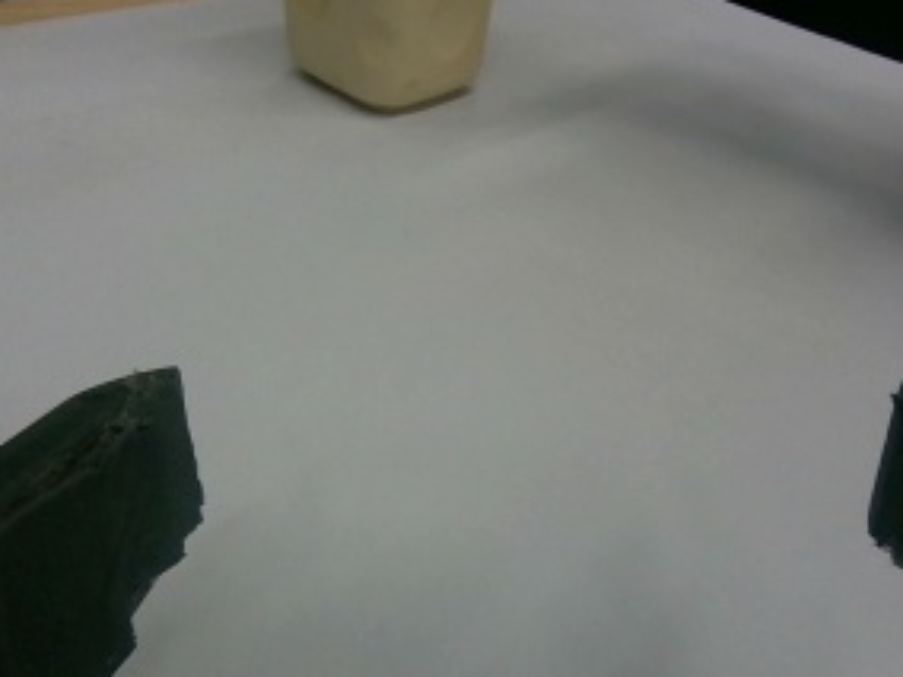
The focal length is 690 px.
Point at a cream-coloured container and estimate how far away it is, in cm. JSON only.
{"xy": [389, 46], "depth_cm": 31.2}
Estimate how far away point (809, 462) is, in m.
0.208
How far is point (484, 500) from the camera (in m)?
0.183
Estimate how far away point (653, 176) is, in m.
0.330
